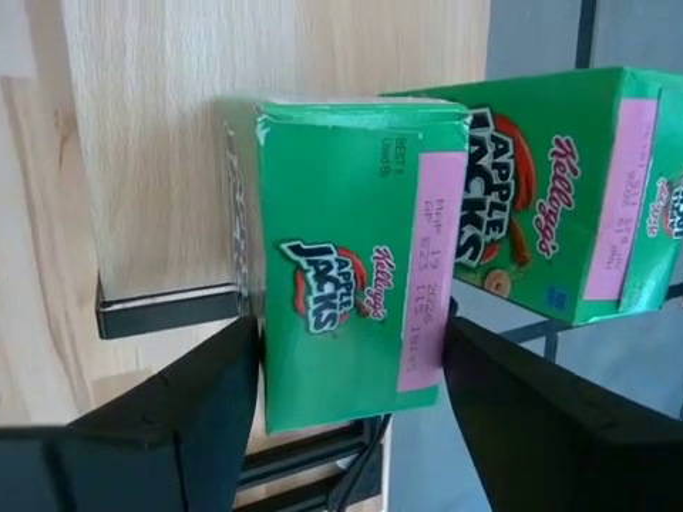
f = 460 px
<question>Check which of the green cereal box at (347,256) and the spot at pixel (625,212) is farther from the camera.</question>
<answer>the spot at pixel (625,212)</answer>
